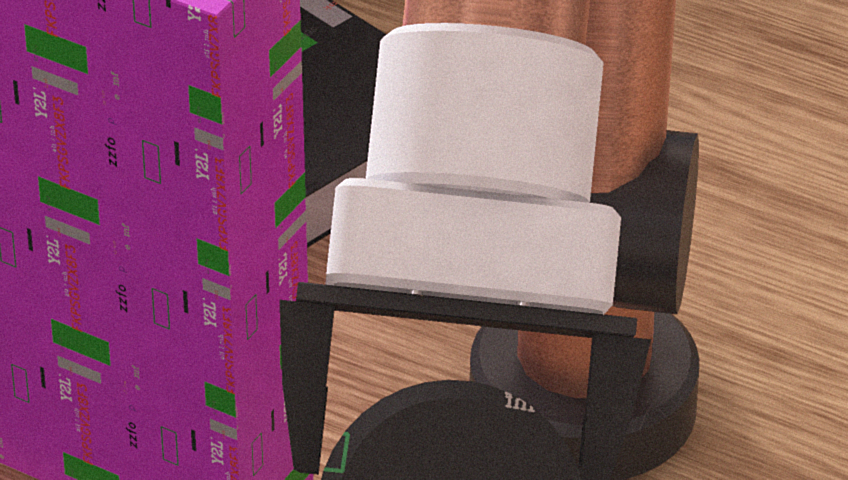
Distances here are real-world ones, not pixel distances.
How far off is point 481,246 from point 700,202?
0.60 metres

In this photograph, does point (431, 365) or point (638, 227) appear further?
point (431, 365)

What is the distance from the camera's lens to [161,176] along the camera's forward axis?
4.622 ft

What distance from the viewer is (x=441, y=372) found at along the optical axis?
5.319 feet

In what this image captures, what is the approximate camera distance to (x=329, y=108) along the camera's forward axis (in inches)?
67.61

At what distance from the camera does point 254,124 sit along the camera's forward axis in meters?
1.40

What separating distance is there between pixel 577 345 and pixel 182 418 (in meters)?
0.17

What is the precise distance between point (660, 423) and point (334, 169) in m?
0.22

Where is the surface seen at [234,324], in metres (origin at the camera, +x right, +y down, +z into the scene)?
(-0.076, 0.034, 1.441)

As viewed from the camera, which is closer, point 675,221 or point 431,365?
point 675,221

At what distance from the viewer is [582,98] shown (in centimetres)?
113.7

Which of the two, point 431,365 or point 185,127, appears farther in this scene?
point 431,365

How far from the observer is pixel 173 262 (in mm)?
1435

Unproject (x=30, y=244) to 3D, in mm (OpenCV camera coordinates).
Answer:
(-161, 2, 1477)

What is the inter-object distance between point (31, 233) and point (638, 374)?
0.40 meters

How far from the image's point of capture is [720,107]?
176.9 cm

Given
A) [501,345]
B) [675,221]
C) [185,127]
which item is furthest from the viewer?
[501,345]

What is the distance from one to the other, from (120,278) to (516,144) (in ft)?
1.22

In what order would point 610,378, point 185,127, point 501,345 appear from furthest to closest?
point 501,345
point 185,127
point 610,378

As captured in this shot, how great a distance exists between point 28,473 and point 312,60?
28.4cm

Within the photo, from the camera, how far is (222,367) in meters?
1.46

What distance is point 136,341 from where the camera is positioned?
1477 millimetres

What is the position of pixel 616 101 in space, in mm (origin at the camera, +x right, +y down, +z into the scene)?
(78, -56, 1469)
